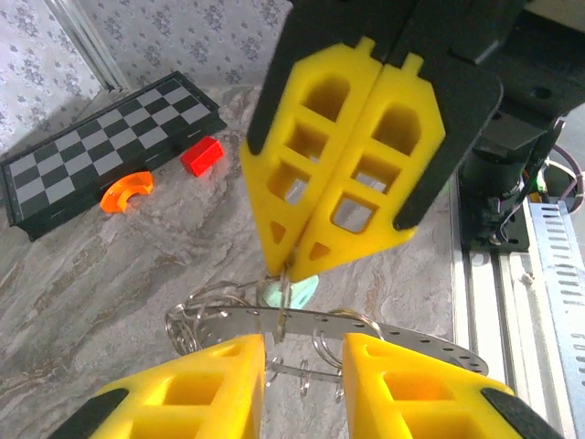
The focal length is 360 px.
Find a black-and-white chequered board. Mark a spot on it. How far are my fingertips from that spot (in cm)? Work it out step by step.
Where the fingertips would meet: at (302, 355), depth: about 9.3 cm
Black-and-white chequered board: at (59, 168), depth: about 57.0 cm
Ahead = object depth - fingertip depth = 57.0 - 9.3 = 47.7 cm
Right of the fingertips: about -38.2 cm
Down from the fingertips: about -11.7 cm
Straight-line distance = sqrt(ahead^2 + right^2 + down^2) = sqrt(47.7^2 + (-38.2)^2 + (-11.7)^2) = 62.2 cm
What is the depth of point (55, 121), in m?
0.723
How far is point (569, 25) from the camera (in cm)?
8.4
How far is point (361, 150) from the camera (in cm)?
8.7
